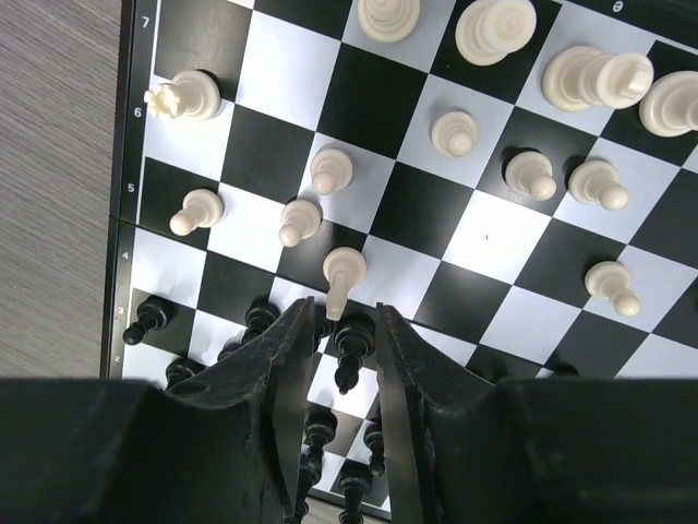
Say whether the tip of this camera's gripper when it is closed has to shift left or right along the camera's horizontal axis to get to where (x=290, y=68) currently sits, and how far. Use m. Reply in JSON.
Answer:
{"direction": "left", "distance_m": 0.018}

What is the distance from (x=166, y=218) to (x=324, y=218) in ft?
0.22

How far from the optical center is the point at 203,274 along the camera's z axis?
7.45 inches

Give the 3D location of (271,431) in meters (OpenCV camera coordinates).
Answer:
(-0.014, 0.029, 0.073)

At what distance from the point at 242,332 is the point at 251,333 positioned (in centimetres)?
2.7

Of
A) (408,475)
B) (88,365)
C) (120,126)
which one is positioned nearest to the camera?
(408,475)

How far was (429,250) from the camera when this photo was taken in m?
0.17

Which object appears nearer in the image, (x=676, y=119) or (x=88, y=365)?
(x=676, y=119)

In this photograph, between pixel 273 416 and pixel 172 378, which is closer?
pixel 273 416

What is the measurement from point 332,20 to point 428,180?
64mm

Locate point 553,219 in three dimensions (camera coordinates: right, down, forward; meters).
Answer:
(0.076, -0.016, 0.160)

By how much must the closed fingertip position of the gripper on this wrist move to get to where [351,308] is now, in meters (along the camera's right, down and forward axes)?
(0.003, 0.003, 0.038)

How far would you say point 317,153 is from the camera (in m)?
0.16

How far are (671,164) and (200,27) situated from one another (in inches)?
6.69

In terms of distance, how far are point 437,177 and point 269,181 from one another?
0.211 feet

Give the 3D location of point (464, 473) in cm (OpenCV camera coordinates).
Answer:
(1.3, 2.4, 4.8)

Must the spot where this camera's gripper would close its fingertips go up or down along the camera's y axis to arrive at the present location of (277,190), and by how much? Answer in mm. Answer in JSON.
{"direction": "up", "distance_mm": 46}

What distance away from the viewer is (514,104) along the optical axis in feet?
0.47

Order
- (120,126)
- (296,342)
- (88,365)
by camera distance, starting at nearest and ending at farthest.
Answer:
(296,342), (120,126), (88,365)

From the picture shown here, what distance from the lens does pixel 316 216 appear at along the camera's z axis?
0.545 feet

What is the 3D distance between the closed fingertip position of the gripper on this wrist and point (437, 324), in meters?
0.06

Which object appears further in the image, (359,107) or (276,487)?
(359,107)

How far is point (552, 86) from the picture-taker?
135mm

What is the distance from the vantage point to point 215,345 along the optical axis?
206 millimetres

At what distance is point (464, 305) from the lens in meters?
0.18

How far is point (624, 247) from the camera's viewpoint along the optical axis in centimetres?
16.2

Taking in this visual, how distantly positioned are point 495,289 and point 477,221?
32 millimetres
